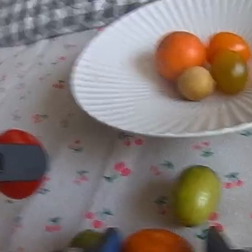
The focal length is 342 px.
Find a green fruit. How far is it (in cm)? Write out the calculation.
Location: (197, 195)
Edge pixels: (193, 226), (200, 165)
Size in the image = sqrt((200 - 193)**2 + (226 - 165)**2) = 61 px
True size ~ 3.4 cm
Distance = focal length * true size / size in the image = 342 * 3.4 / 61 = 19.1 cm
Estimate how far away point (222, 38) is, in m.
0.260
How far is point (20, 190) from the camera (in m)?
0.170
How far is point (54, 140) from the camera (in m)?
0.276
